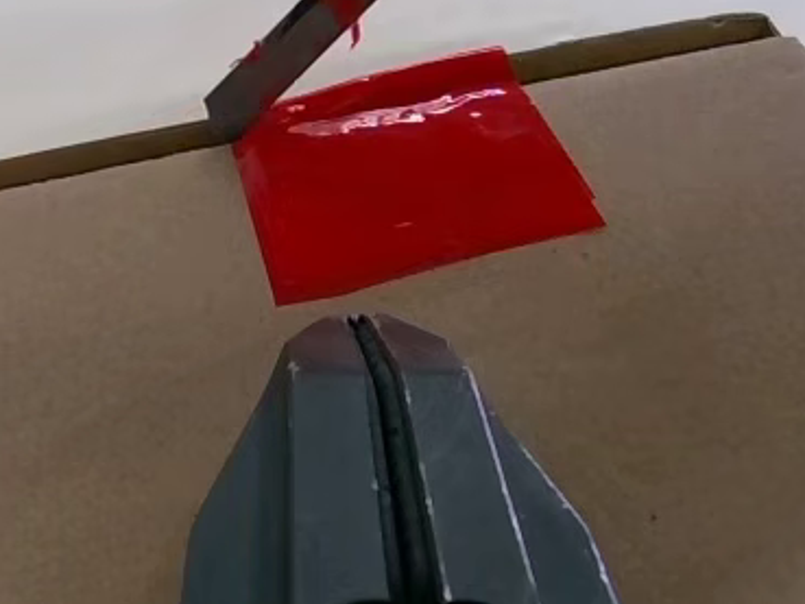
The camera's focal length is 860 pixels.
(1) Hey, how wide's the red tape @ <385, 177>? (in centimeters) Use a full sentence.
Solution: The estimated width of the red tape @ <385, 177> is 4.6 centimeters.
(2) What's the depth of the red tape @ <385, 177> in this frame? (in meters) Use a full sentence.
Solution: In camera coordinates, the red tape @ <385, 177> has a depth of 0.125 meters.
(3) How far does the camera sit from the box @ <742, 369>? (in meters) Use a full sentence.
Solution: In this image, the depth of the box @ <742, 369> is roughly 0.104 meters.
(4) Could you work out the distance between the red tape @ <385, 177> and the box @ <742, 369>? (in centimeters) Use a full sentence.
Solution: The segment joining the red tape @ <385, 177> and the box @ <742, 369> has a length of 5.3 centimeters.
